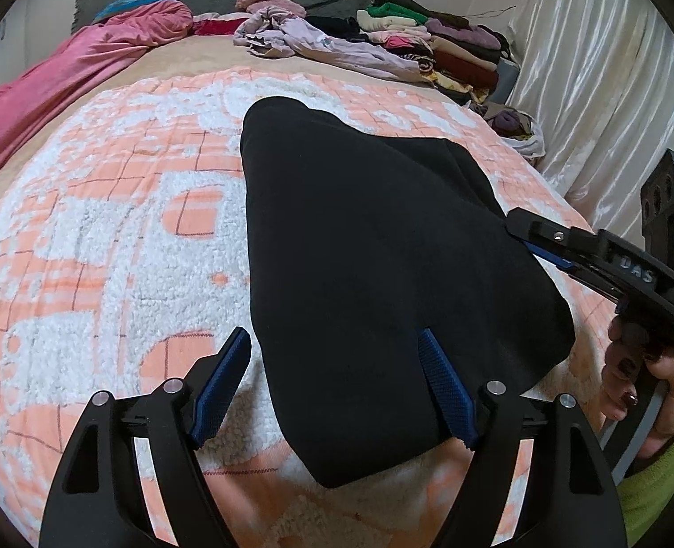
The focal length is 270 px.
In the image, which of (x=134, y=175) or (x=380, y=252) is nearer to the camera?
(x=380, y=252)

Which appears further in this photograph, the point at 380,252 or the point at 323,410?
the point at 380,252

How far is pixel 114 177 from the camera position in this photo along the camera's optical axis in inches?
7.20

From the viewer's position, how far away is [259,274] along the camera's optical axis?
0.117 metres

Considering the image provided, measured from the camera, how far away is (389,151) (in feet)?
0.544

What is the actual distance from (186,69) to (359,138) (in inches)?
23.86

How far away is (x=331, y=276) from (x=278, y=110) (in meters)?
0.150

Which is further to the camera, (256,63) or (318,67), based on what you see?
(318,67)

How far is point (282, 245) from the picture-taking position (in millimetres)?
118

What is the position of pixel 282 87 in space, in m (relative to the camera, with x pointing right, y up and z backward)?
(-0.090, 0.312, -0.377)

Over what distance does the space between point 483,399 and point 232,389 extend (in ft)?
0.276

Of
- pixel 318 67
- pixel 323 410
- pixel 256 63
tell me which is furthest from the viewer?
pixel 318 67

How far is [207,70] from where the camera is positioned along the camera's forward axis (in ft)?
1.441

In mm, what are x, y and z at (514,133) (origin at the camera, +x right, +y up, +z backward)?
(1004, 776, -1152)

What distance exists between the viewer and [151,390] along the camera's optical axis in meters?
0.108

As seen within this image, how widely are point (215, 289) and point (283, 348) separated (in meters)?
0.078

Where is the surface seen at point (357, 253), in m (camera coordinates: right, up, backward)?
(0.009, 0.009, -0.118)

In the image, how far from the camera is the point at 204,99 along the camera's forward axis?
0.312m

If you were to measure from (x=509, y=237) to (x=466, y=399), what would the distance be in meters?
0.129

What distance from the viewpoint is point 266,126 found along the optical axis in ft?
0.552

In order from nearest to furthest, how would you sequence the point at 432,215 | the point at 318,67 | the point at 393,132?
the point at 432,215, the point at 393,132, the point at 318,67

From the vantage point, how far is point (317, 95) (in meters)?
0.377

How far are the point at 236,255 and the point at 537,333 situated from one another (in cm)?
20.1
